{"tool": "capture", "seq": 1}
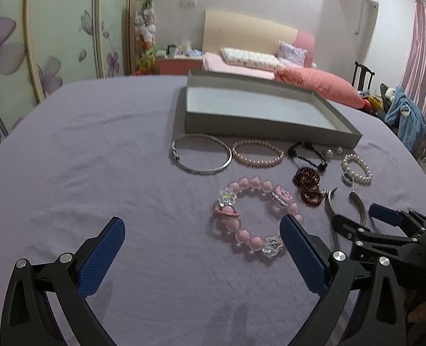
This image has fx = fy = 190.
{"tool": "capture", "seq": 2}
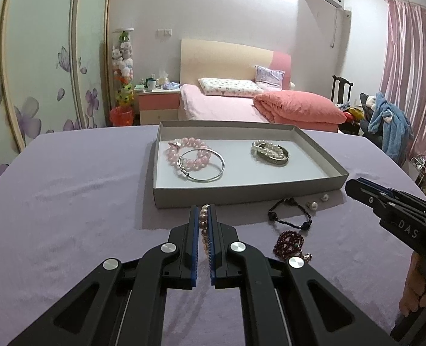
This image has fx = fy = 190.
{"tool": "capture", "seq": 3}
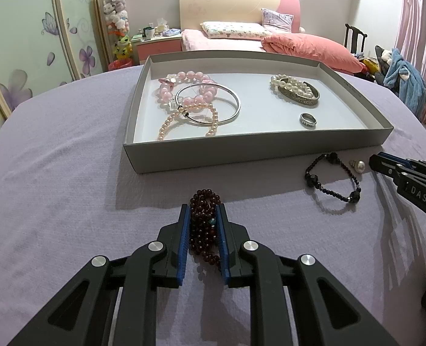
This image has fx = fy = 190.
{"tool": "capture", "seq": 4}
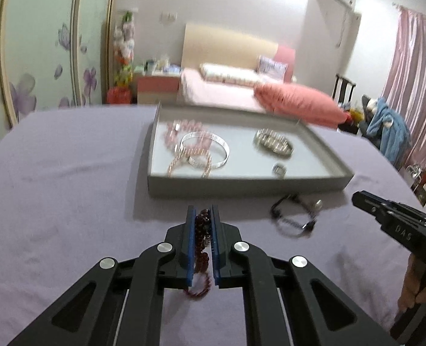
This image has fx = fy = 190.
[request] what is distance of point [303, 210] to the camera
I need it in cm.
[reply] 23.2 cm
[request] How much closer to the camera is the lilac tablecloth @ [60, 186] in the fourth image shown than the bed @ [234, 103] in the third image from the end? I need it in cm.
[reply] 144.3 cm
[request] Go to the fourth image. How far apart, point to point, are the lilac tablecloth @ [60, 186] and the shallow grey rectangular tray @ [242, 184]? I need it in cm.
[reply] 22.8 cm
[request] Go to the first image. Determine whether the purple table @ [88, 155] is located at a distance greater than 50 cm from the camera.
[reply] nope
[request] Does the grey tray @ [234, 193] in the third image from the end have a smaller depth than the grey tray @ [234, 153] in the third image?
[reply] nope
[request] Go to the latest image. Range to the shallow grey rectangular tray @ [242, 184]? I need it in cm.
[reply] 21.2 cm
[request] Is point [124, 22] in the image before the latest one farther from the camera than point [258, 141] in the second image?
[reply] yep
